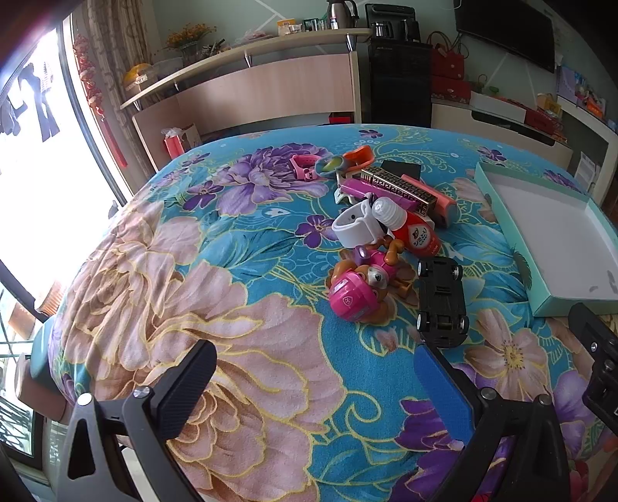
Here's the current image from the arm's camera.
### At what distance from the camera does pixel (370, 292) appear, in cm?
14.2 cm.

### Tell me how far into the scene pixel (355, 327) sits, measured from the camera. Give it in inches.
6.4 in.

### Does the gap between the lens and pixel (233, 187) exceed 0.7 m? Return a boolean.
False

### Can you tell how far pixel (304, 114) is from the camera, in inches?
49.6 in.

